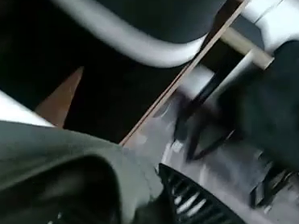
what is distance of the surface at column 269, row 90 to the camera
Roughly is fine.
It's 1.9 m away.
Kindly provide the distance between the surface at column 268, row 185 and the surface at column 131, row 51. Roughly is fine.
approx 1.7 m
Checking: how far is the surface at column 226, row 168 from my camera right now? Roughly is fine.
2.1 m, roughly.
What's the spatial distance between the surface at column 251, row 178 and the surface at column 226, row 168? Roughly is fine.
Somewhere around 0.2 m.
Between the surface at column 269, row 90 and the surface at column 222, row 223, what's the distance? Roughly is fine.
Approximately 1.9 m.
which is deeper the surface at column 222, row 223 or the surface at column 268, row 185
The more distant is the surface at column 268, row 185.
